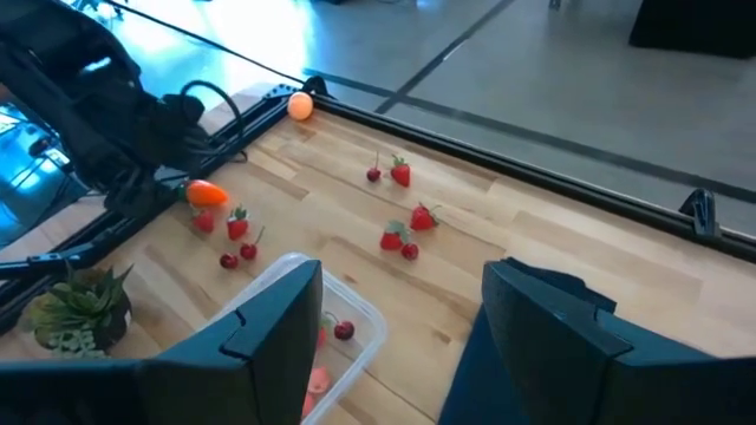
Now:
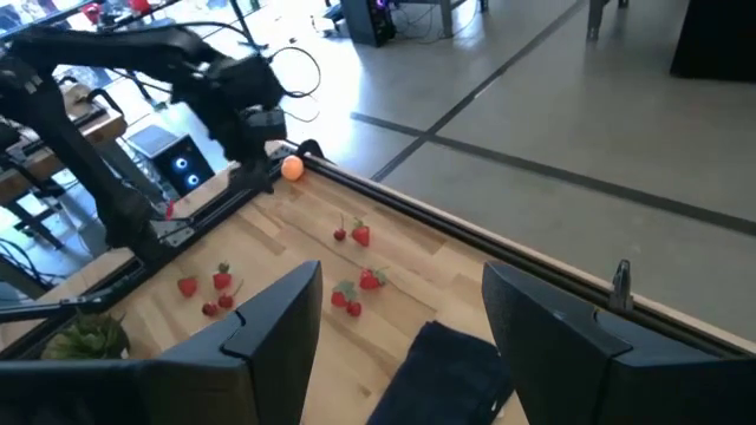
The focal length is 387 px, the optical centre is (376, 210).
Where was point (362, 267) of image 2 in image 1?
[407, 207]
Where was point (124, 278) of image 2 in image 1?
[106, 230]
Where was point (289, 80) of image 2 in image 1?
[241, 36]
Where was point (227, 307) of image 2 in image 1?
[249, 259]
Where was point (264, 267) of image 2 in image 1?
[286, 212]
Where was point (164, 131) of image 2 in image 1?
hidden
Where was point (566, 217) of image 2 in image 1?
hidden
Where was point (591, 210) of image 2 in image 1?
[565, 170]
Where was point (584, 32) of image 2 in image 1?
[546, 1]
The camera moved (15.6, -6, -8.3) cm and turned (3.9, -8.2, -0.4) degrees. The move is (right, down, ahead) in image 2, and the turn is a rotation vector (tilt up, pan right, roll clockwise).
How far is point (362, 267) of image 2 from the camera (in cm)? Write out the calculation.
Same point in image 1: (407, 207)
Lens distortion: small
With the camera's turn undone = (407, 207) rotated by (-3.9, 8.2, 0.4) degrees = (464, 234)
Parallax in x = 464 - 362 = 102 px
Pixels from centre = 464 - 376 = 88 px
Depth = (focal length × move right - pixels from centre × move ahead) / parallax = (387 × 15.6 - 88 × (-8.3)) / 102 = (6037.2 - (-730.4)) / 102 = 6767.6 / 102 = 66.3 cm
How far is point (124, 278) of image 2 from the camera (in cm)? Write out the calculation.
Same point in image 1: (106, 230)
Lens distortion: small
With the camera's turn undone = (106, 230) rotated by (-3.9, 8.2, 0.4) degrees = (180, 252)
Parallax in x = 180 - 124 = 56 px
Pixels from centre = 180 - 376 = -196 px
Depth = (focal length × move right - pixels from centre × move ahead) / parallax = (387 × 15.6 - (-196) × (-8.3)) / 56 = (6037.2 - 1626.8) / 56 = 4410.4 / 56 = 78.8 cm
